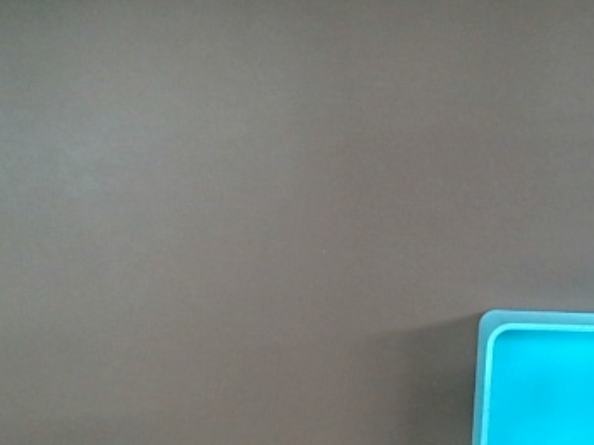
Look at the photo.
Relative to the camera, pixel (544, 92) sits at a depth of 47.5 cm.
Pixel (224, 379) appears at a camera distance of 51.6 cm.
From the lens, pixel (34, 14) is about 52.5 cm away.
The picture puts pixel (93, 195) at a depth of 52.5 cm.
Pixel (43, 7) is at a depth of 52.4 cm.
As far as I can tell, pixel (263, 95) is 50.4 cm from the camera.
From where the picture was taken, pixel (227, 354) is about 51.5 cm away.
